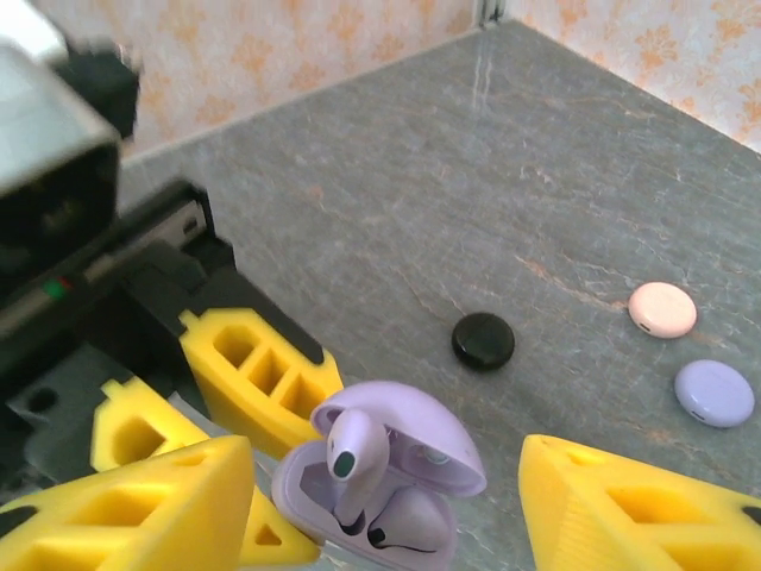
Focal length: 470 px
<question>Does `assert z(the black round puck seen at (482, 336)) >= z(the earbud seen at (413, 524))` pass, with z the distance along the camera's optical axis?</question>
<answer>yes</answer>
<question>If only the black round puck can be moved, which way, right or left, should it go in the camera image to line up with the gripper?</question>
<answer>left</answer>
